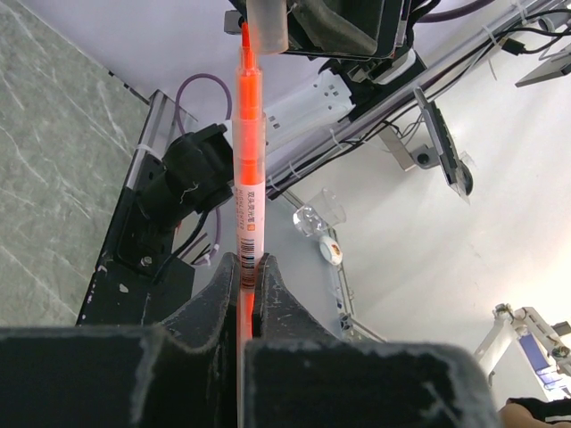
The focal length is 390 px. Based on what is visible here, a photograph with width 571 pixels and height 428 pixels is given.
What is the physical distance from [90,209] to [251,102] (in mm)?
394

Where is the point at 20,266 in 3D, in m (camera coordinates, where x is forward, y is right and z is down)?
(0.337, -0.240, 0.047)

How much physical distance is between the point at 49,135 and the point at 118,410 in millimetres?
501

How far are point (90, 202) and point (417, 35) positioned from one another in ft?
1.958

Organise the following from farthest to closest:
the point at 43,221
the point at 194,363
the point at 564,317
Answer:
1. the point at 564,317
2. the point at 43,221
3. the point at 194,363

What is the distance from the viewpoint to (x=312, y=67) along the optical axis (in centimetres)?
68.7

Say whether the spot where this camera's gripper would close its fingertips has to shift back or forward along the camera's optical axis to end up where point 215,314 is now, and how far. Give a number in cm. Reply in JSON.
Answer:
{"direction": "back", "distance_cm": 6.3}

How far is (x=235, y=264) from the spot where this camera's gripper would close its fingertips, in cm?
2.4

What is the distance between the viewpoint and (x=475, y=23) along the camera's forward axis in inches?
26.27

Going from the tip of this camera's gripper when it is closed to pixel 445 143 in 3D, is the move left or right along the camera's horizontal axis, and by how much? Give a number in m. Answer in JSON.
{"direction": "right", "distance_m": 0.275}

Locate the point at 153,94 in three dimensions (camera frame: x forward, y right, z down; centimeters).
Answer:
(68.6, -24.0, -21.7)

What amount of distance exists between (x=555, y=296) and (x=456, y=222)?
892 mm

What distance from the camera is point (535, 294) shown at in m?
1.798

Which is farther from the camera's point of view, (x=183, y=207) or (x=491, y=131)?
(x=491, y=131)

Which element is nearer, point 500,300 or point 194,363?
point 194,363

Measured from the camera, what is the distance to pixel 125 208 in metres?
0.472

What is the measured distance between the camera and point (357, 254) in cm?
143.8

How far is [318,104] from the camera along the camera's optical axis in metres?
0.483

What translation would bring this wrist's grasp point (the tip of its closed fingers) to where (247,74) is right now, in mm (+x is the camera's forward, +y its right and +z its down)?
(-48, 2, -55)

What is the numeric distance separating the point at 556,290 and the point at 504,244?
548 mm

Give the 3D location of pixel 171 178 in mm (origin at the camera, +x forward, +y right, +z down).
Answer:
(452, -135, -42)

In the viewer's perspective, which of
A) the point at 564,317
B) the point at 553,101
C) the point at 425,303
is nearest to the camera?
the point at 553,101

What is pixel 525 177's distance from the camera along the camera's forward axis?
1.223 m

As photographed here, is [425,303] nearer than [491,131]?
No

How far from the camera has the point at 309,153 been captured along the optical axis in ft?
2.607

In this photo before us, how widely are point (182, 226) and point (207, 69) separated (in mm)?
302

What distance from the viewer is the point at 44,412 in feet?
0.096
